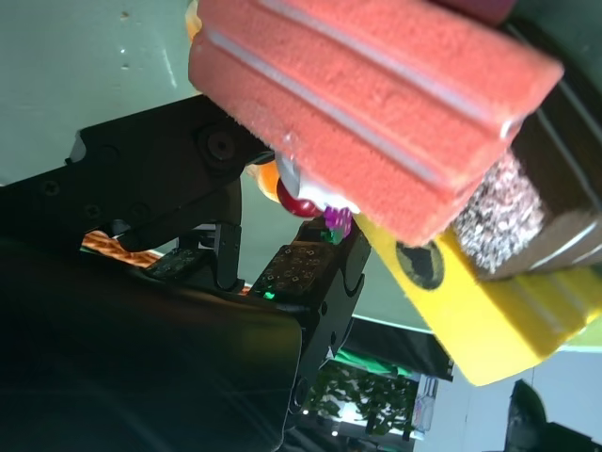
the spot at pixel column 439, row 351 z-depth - 101.4 cm
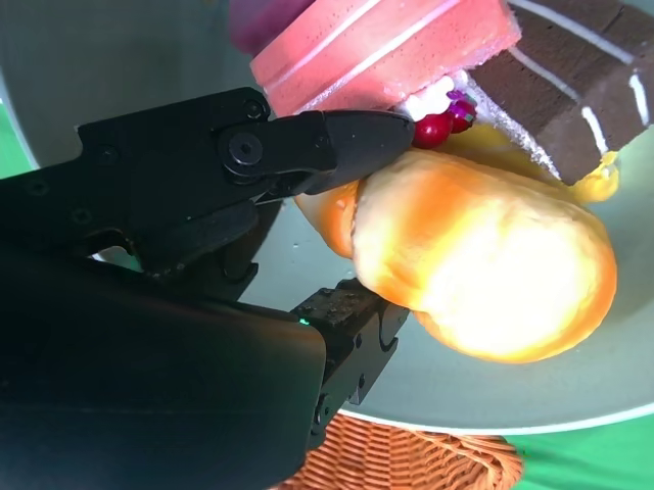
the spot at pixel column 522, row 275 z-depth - 11.3 cm
